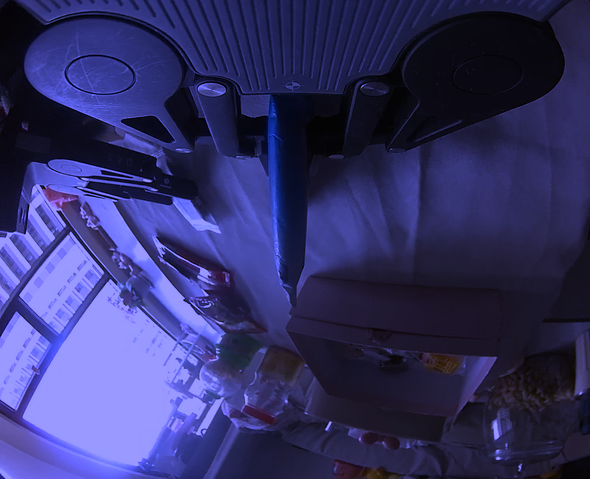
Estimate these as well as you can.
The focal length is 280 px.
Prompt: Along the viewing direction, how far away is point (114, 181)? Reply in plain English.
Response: That's 7.2 inches.

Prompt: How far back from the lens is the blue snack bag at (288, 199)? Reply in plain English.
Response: It's 4.1 inches away.

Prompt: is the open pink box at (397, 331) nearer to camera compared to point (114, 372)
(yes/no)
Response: Yes.

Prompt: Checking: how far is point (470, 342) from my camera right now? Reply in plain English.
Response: 6.8 inches.

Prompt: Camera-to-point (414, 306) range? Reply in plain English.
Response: It's about 8.6 inches away.

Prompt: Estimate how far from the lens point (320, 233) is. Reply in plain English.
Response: Approximately 9.3 inches.

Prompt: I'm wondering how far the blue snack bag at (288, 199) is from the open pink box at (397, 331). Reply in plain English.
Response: Straight line: 6.5 inches.

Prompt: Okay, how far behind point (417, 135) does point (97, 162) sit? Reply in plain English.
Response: Around 2.7 inches, I think.

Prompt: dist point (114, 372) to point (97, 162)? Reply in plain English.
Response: My estimate is 123.2 inches.

